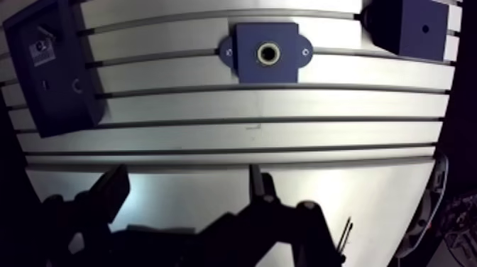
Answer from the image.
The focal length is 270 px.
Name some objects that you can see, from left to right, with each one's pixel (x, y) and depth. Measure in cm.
- dark blue box: [47, 53]; 32.9 cm
- dark blue box: [414, 28]; 24.3 cm

